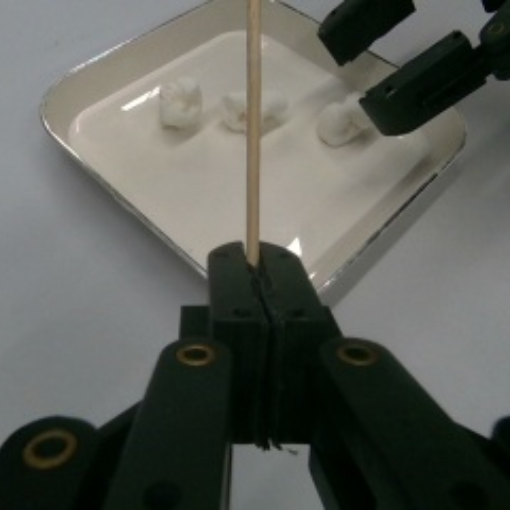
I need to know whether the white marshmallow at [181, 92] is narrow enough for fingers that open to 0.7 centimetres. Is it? No.
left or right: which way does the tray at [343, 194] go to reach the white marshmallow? left
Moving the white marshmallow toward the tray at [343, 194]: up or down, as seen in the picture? down
